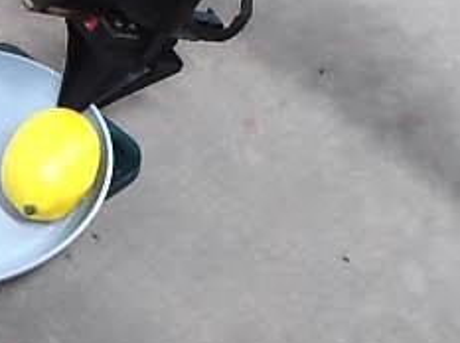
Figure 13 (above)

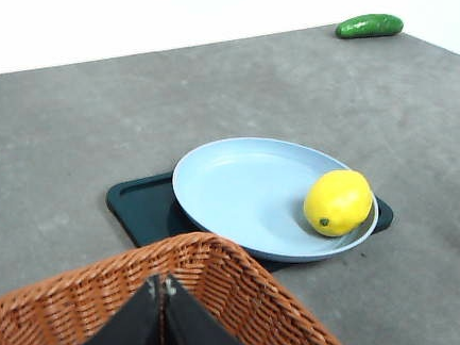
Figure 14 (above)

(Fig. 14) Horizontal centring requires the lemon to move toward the left.
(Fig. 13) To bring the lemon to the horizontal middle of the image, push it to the right.
